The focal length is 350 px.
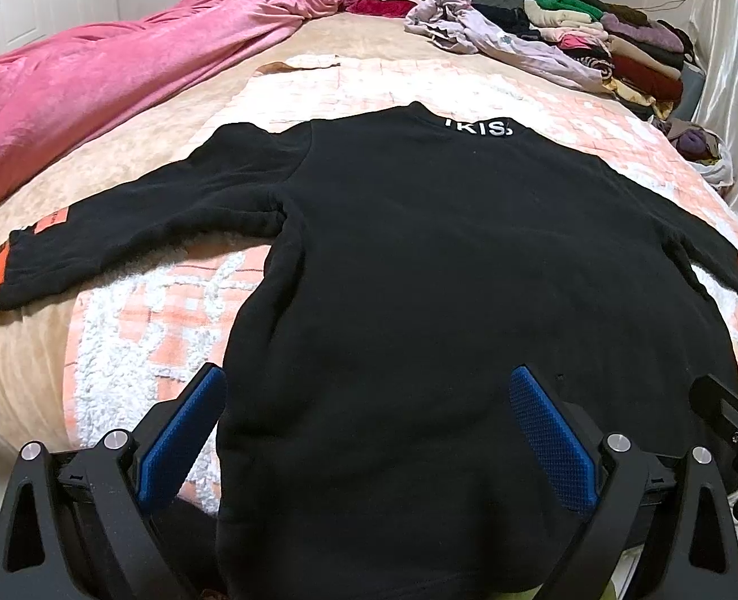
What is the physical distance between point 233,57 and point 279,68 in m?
0.183

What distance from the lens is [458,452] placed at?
157mm

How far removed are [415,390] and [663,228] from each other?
1.086ft

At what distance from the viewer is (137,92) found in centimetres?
39.9

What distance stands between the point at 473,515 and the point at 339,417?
8.2 cm

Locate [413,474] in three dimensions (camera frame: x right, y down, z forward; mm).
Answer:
(21, 83, 150)

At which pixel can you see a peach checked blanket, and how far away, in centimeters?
(152, 331), 18.5 centimeters

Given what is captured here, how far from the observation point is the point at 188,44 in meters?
0.461

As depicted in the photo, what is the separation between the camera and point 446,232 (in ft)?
0.788

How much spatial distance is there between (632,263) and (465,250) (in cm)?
16.9

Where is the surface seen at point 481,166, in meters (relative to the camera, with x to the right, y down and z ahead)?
(0.107, -0.124, 0.300)

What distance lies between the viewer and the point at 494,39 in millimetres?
747

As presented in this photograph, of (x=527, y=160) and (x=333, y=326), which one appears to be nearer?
(x=333, y=326)

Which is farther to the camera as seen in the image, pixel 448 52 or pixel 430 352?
pixel 448 52

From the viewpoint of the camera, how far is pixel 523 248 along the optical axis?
23.7 centimetres

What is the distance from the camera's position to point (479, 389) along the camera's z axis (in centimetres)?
17.4

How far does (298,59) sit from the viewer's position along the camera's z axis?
53.0 cm

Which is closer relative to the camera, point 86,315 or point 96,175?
point 86,315
